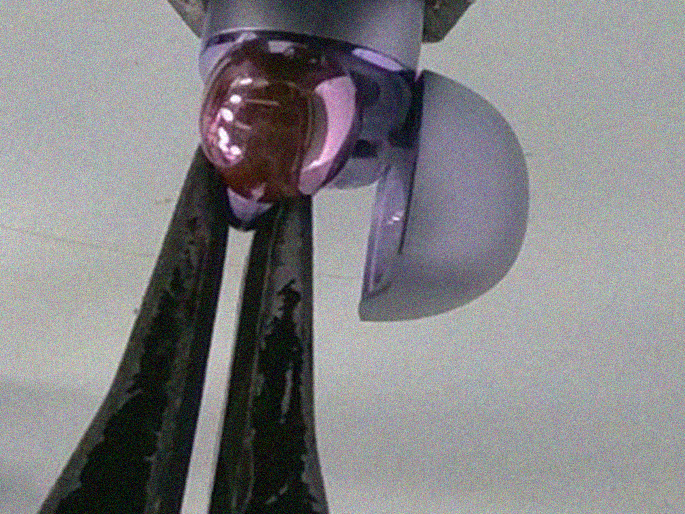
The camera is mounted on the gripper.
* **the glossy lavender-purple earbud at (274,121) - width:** 19 millimetres.
